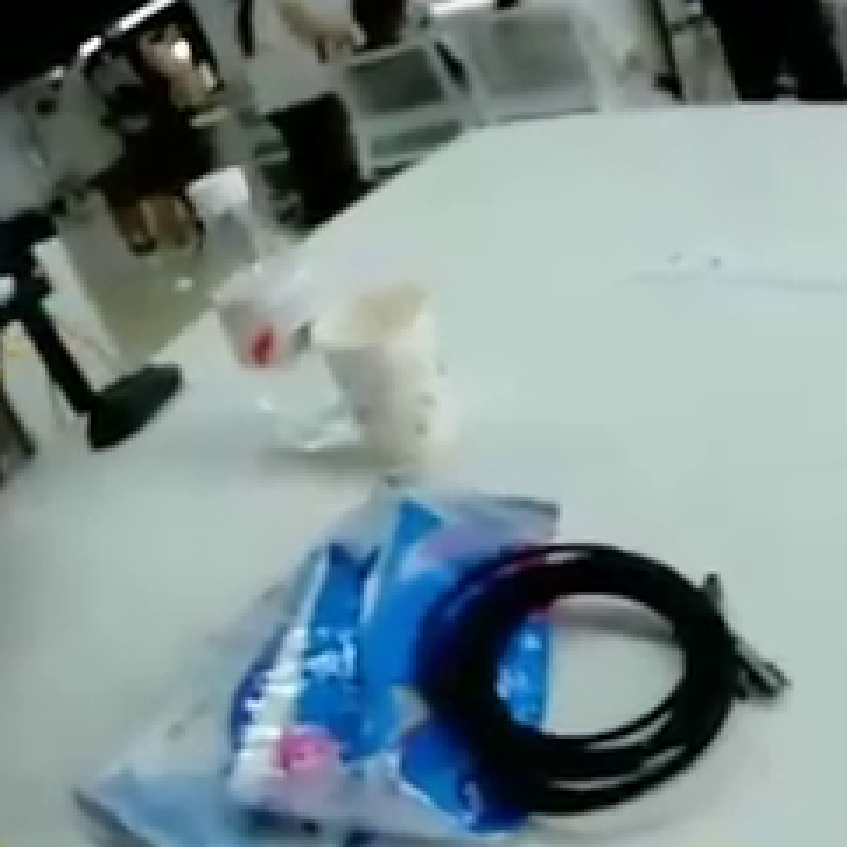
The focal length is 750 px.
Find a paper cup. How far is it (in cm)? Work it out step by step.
Position in the image: (397, 407)
Edge pixels: (357, 296), (436, 448)
Span in the image = √((436 − 357)² + (448 − 296)²) = 171 px
Real span ≈ 9.8 cm
Depth = focal length × real span ÷ span in the image = 750 × 9.8 ÷ 171 = 43.0 cm
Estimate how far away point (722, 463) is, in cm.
31.8
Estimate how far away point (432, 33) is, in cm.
219.7
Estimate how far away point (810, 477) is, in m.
0.29
